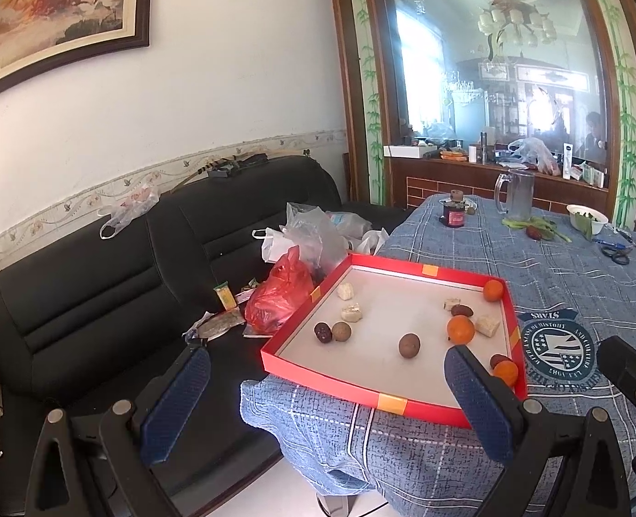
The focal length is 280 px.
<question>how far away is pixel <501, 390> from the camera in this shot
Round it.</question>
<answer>7 centimetres</answer>
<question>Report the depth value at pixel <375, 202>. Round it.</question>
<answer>181 centimetres</answer>
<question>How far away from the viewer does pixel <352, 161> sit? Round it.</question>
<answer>165 centimetres</answer>
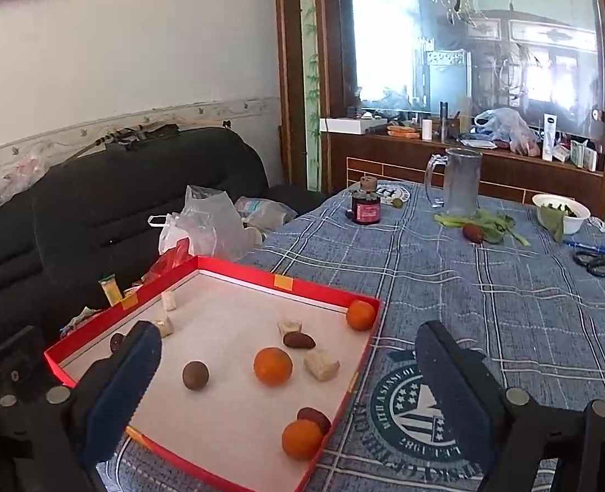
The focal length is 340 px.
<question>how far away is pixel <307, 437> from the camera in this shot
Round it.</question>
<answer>21 centimetres</answer>
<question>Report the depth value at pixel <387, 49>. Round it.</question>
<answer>135 centimetres</answer>
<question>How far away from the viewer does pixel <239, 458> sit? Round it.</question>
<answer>21 centimetres</answer>
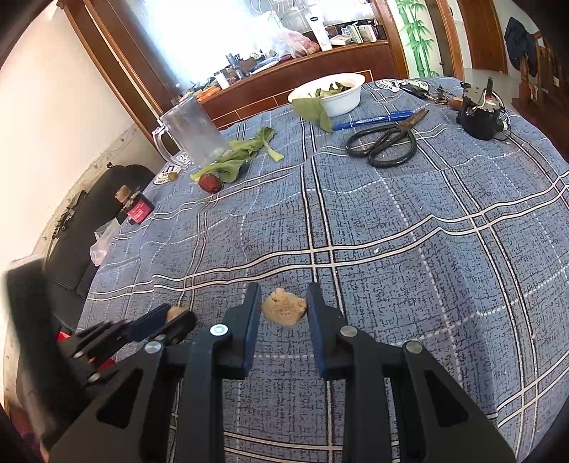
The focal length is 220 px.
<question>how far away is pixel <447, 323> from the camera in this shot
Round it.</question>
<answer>10 centimetres</answer>
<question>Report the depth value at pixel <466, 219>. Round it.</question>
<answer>14 centimetres</answer>
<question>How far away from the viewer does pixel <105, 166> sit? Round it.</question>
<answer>107 centimetres</answer>
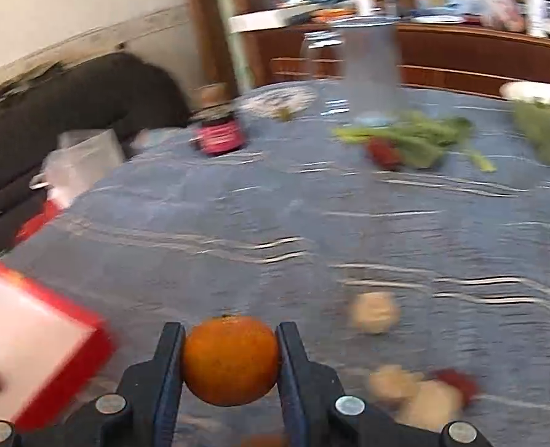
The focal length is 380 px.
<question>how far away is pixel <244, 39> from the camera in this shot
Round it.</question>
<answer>125 centimetres</answer>
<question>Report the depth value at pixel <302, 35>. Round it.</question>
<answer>106 centimetres</answer>
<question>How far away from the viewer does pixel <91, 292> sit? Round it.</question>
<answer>29 centimetres</answer>
